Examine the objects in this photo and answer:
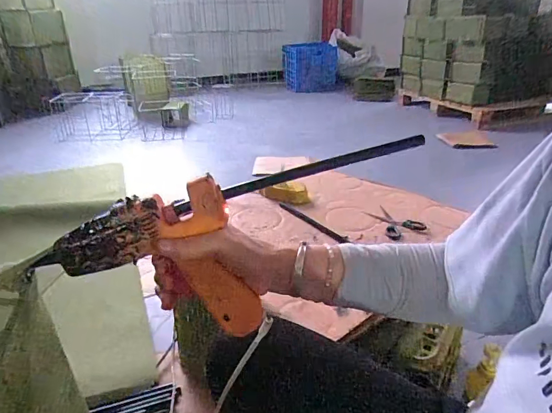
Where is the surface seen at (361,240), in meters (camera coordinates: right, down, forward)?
(0.181, 0.072, 0.843)

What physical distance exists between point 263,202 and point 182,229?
2.207 feet

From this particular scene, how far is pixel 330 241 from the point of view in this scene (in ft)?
2.79

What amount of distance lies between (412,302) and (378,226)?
484mm

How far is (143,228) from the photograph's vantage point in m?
0.36

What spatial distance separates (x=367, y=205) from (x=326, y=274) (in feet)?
2.02

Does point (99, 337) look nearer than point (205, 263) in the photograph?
No

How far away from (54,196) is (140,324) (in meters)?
0.99

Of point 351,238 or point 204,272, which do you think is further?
point 351,238

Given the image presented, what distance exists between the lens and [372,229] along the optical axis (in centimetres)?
87.2

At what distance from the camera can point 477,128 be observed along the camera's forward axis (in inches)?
95.62

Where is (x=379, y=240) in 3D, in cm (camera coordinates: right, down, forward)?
(21.7, 7.2, 83.6)

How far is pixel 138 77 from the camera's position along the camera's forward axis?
2.65 meters

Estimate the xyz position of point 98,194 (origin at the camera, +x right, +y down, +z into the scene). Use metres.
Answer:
(-0.815, -0.054, 1.823)

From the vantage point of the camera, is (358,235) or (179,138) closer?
(358,235)

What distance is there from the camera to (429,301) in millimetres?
408

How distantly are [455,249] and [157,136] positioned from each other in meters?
2.40

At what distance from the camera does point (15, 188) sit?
164.3 cm

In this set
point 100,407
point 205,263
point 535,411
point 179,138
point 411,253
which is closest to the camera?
point 535,411

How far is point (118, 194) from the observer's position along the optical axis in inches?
71.94

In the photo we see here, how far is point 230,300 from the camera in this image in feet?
1.26

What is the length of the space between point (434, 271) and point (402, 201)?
1.974 feet

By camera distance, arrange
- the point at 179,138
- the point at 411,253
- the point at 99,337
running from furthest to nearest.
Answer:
the point at 179,138
the point at 99,337
the point at 411,253
